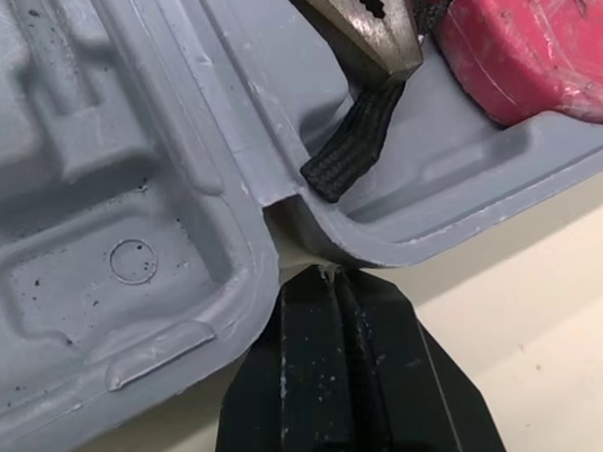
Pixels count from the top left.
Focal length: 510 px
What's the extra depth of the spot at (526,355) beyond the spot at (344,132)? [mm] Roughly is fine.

25

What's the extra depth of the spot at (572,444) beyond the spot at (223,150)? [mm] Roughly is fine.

32

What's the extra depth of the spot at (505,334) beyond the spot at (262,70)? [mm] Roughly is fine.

29

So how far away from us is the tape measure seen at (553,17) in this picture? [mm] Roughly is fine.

106

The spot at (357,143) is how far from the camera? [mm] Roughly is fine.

87

